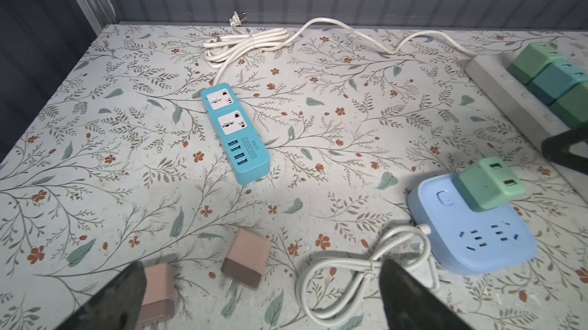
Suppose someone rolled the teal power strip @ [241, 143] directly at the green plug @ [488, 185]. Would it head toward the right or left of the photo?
Right
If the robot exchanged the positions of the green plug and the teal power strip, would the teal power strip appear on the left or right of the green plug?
Right
